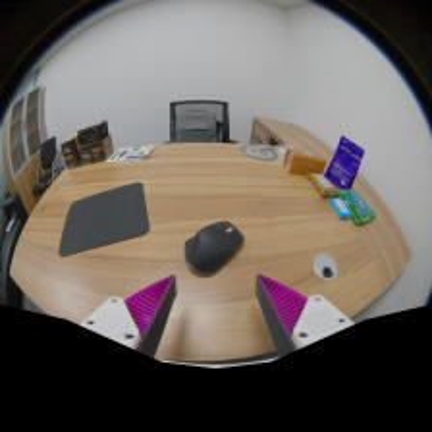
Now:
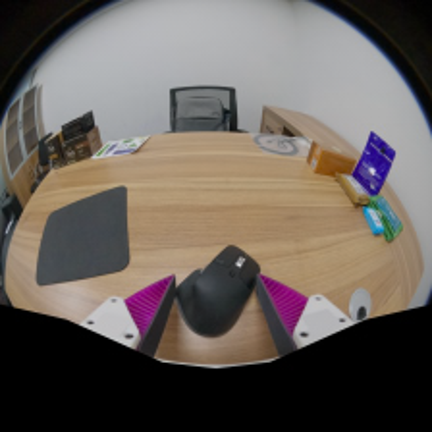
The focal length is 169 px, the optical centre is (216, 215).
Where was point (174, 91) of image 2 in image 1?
[174, 104]
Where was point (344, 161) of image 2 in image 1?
[315, 162]
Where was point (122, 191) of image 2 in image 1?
[139, 186]
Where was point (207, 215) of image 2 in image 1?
[203, 200]
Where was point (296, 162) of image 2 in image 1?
[274, 166]
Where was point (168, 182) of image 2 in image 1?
[174, 180]
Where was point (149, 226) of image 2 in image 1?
[162, 207]
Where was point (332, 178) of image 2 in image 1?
[304, 177]
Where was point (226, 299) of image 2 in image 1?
[216, 241]
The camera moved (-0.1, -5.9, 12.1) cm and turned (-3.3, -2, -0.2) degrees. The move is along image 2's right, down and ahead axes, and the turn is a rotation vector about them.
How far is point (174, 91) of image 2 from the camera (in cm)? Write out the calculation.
In image 1: (174, 104)
Lens distortion: too large to triangulate
Estimated depth ≈ 83.2 cm
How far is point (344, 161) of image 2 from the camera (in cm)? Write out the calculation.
In image 1: (315, 162)
Lens distortion: too large to triangulate
Estimated depth ≈ 37.0 cm
